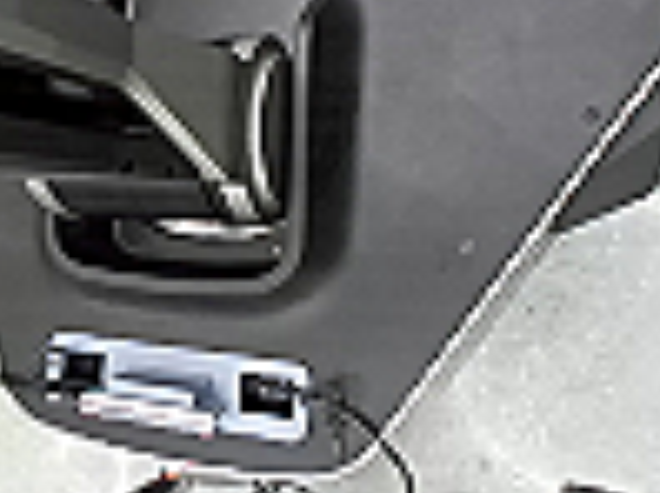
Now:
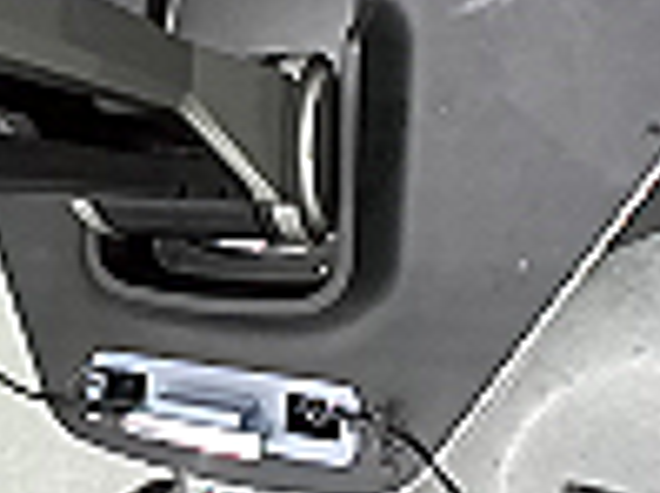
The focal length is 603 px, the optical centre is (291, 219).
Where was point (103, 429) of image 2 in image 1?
[61, 409]
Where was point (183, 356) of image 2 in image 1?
[138, 336]
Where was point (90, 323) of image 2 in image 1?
[47, 303]
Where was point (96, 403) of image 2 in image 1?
[55, 383]
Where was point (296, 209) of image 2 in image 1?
[244, 189]
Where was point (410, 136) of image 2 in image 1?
[361, 120]
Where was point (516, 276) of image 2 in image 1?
[462, 257]
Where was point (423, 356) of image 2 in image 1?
[372, 333]
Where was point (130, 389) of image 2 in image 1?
[88, 369]
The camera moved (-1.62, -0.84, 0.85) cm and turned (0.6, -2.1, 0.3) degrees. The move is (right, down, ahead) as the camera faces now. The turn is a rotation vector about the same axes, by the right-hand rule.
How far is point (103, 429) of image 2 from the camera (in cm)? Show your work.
Match in image 1: (61, 409)
Lens distortion: small
With the camera's turn undone = (61, 409) rotated by (-0.6, 2.1, -0.3) degrees = (86, 415)
Disparity in x = 86 - 103 = -17 px
Pixels from centre = 86 - 291 = -205 px
Depth = (focal length * move right - pixels from centre * move ahead) / disparity = (603 * (-1.62) - (-205) * 0.85) / (-17) = (-976.86 - (-174.25)) / (-17) = -802.61 / (-17) = 47.2 cm
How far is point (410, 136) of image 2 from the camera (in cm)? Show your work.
Match in image 1: (361, 120)
Lens distortion: small
With the camera's turn undone = (361, 120) rotated by (-0.6, 2.1, -0.3) degrees = (383, 126)
Disparity in x = 383 - 410 = -27 px
Pixels from centre = 383 - 291 = 92 px
Depth = (focal length * move right - pixels from centre * move ahead) / disparity = (603 * (-1.62) - 92 * 0.85) / (-27) = (-976.86 - 78.2) / (-27) = -1055.06 / (-27) = 39.1 cm
